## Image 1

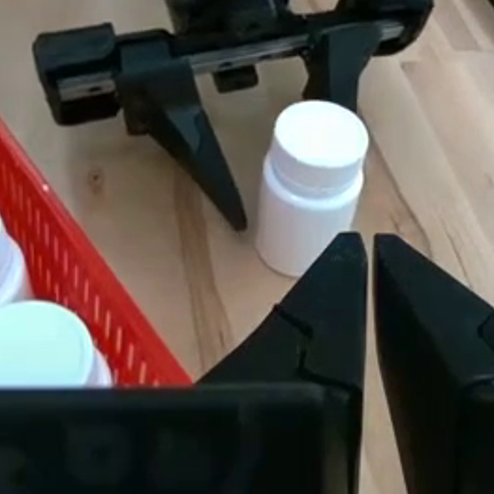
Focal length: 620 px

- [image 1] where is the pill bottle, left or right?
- Left
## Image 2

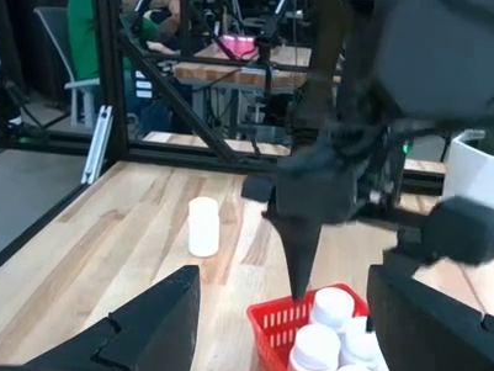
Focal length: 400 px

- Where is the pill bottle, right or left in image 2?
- Right
